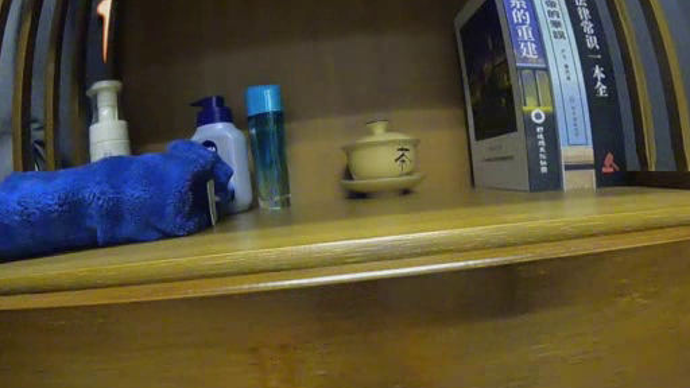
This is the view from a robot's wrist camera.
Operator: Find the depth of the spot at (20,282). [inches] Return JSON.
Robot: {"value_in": 6.3}
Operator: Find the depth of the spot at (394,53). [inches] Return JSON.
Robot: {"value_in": 20.9}
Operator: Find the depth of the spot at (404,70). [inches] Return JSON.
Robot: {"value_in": 20.9}
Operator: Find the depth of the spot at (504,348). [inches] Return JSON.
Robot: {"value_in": 5.6}
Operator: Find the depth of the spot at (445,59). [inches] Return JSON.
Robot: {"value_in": 20.9}
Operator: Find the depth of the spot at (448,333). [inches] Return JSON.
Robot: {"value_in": 5.6}
